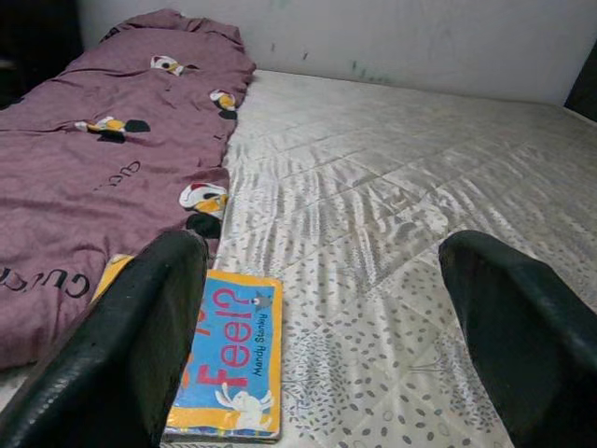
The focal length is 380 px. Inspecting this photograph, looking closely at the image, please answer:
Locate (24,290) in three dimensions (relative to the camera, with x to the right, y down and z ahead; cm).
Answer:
(-25.2, 6.4, 34.9)

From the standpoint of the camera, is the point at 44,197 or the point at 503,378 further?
the point at 44,197

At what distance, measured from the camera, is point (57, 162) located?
611mm

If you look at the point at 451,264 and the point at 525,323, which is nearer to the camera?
the point at 525,323

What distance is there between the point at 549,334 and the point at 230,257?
0.455m

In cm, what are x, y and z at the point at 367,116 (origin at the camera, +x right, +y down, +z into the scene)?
(19.1, -29.1, 106.0)

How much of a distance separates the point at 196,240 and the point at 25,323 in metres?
0.324

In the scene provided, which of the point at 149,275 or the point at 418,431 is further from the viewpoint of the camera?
the point at 418,431

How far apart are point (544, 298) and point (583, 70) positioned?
172.2cm

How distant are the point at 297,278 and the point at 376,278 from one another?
103 millimetres

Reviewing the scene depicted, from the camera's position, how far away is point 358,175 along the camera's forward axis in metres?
0.743

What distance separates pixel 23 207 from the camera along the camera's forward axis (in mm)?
496

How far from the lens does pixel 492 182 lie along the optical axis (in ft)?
2.608

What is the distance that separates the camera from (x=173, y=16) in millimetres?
1239

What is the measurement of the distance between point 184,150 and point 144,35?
704 mm

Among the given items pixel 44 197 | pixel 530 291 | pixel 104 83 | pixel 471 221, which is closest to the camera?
pixel 530 291

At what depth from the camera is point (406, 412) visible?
1.126 feet

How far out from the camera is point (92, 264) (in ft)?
1.266

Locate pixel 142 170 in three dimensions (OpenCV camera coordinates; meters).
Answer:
(-0.253, -0.081, 0.613)

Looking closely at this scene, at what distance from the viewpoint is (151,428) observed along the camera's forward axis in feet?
0.224

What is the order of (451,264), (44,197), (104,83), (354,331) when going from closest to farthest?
(451,264) < (354,331) < (44,197) < (104,83)

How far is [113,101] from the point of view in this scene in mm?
848

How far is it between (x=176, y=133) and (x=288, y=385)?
1.877 feet
